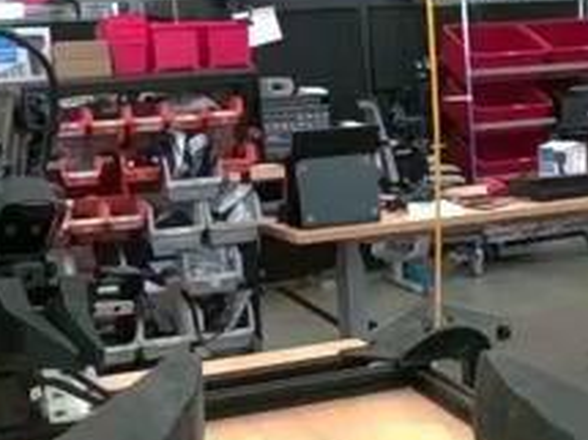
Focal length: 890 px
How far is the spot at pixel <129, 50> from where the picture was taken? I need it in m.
2.32 metres

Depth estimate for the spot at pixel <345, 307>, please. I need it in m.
2.82 metres

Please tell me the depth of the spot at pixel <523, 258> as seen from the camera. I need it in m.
5.42 metres

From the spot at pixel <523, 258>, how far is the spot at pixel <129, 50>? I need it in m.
3.65 metres

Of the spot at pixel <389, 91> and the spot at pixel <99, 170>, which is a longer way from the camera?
the spot at pixel <389, 91>

